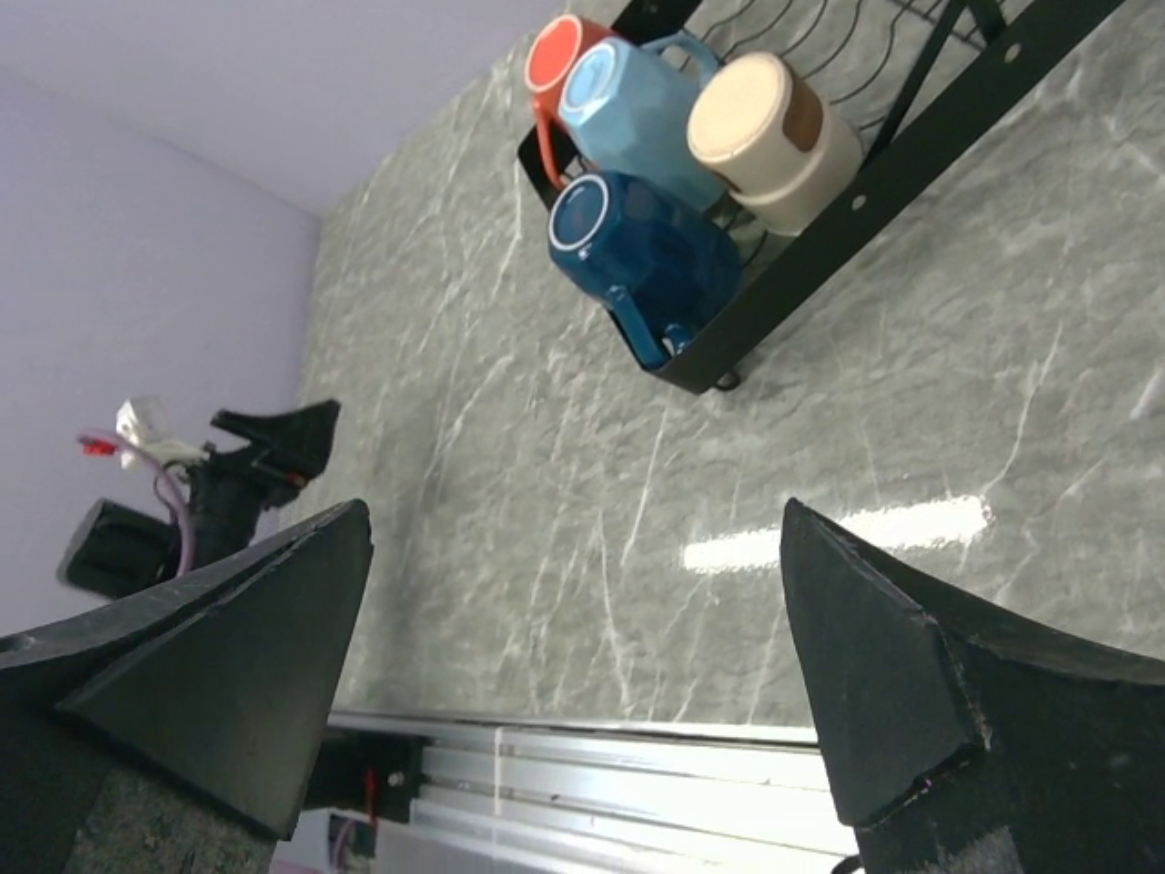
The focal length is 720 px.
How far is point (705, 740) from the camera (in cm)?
43.2
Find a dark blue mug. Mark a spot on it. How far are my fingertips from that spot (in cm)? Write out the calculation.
Where the fingertips would meet: pixel (571, 522), depth: about 14.9 cm
Dark blue mug: pixel (638, 246), depth: about 40.8 cm
Forward = object depth - fingertip depth = 40.8 - 14.9 = 25.9 cm
Right of the fingertips: about 2.9 cm
Down from the fingertips: about -12.5 cm
Distance = sqrt(forward^2 + right^2 + down^2) = sqrt(25.9^2 + 2.9^2 + (-12.5)^2) = 28.9 cm
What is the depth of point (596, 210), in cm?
40.4
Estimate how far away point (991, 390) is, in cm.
36.6
